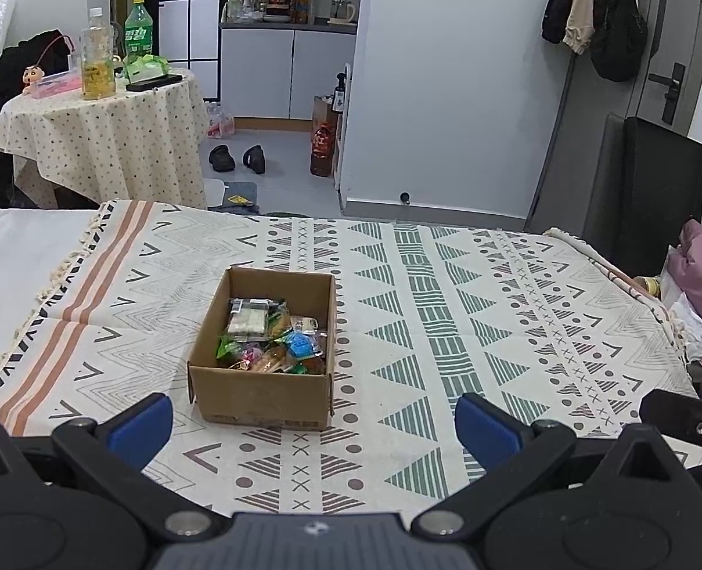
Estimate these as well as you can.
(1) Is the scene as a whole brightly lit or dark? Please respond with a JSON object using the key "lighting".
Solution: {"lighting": "brightly lit"}
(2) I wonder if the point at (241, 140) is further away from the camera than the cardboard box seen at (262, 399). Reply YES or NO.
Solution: YES
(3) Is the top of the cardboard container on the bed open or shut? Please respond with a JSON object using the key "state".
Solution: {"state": "open"}
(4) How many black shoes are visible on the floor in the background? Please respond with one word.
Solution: Two
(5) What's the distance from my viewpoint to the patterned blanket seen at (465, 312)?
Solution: It's roughly 73.3 cm from the lens.
